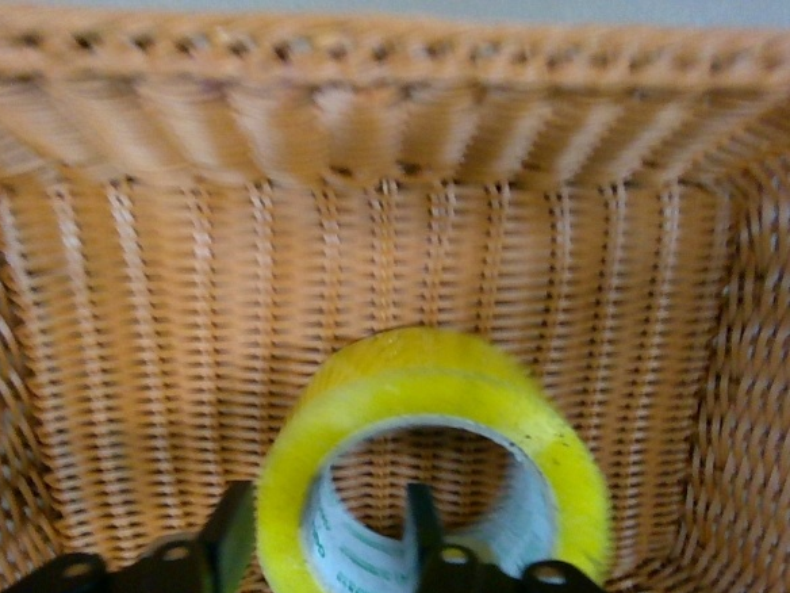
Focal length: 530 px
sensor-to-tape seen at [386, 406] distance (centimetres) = 16.1
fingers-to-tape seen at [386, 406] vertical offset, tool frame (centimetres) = 3.9 up
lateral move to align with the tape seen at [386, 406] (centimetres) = 1.8 right
